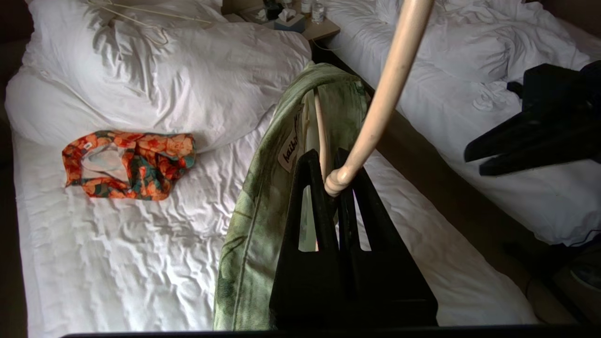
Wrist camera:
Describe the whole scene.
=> A bedroom with two beds covered in white bedding is seen from above, with a small table holding several items between them. An orange floral garment lies on the left bed, and a green patterned fabric item hangs near the black gripper in the middle. Another black gripper reaches in from the right.
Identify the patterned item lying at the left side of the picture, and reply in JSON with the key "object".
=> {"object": "orange floral garment"}
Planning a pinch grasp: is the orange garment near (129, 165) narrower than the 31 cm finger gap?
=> yes
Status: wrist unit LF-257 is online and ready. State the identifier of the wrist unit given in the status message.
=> The wrist unit's identifier is LF-257.
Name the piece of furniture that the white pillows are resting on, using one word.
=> Bed
